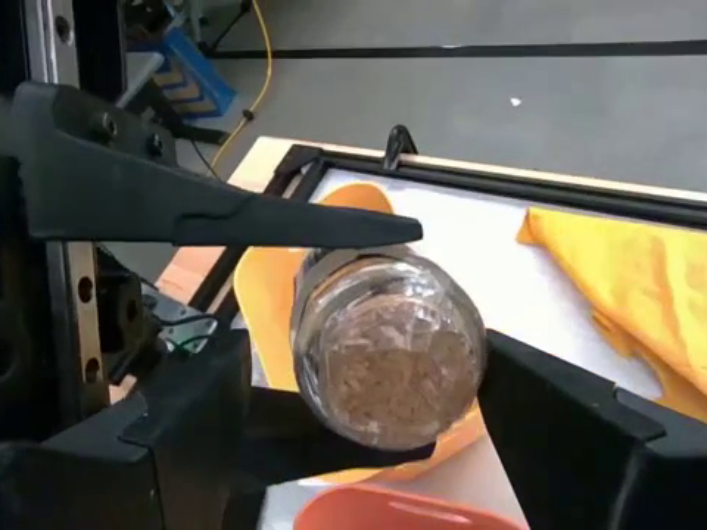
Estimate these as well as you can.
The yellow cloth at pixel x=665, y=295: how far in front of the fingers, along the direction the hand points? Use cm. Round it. 27
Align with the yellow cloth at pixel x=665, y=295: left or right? right
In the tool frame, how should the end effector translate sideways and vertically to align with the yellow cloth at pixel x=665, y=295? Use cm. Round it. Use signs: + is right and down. (28, 11)
